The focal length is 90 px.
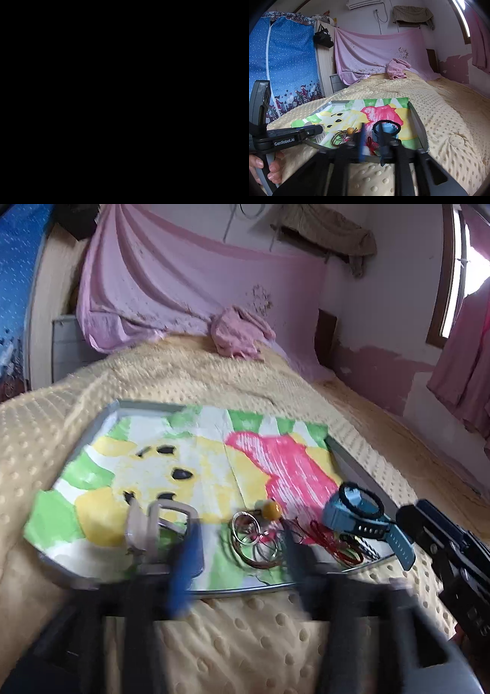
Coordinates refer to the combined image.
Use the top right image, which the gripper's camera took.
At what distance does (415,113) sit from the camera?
0.25 meters

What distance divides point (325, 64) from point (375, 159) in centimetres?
154.1

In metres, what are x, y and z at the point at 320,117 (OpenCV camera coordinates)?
(-0.194, 0.061, 0.320)

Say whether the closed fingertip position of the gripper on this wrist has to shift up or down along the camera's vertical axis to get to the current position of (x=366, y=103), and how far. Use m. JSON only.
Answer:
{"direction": "up", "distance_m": 0.030}

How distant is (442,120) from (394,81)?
66.8 centimetres

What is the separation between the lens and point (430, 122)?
237mm

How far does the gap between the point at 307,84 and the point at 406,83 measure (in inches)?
42.11

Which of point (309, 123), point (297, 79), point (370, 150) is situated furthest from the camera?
point (297, 79)

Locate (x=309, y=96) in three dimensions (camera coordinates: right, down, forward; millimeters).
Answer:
(-724, -64, 932)

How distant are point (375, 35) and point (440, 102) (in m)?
1.66

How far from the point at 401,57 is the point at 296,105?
1.67 metres

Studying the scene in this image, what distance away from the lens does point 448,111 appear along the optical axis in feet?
0.84

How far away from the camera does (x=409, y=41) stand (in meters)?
1.31

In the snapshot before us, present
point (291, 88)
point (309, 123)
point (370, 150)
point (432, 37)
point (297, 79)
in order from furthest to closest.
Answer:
point (432, 37) → point (297, 79) → point (291, 88) → point (309, 123) → point (370, 150)

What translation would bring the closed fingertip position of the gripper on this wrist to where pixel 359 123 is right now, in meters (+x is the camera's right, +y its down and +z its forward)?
(-0.035, 0.031, 0.154)

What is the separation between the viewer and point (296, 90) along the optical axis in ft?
2.46

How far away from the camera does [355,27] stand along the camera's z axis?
1.42m

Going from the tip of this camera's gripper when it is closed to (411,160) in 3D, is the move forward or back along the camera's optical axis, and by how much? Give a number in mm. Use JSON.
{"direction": "back", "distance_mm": 63}

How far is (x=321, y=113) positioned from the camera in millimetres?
337

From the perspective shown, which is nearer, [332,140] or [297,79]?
[332,140]

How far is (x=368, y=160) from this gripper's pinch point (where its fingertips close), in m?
0.07

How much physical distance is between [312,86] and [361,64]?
0.81m

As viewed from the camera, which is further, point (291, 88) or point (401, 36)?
point (401, 36)

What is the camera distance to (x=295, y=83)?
73.0 centimetres

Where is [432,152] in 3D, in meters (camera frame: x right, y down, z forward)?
(0.132, 0.107, 0.139)

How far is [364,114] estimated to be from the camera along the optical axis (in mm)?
329

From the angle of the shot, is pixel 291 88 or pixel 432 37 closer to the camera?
pixel 291 88
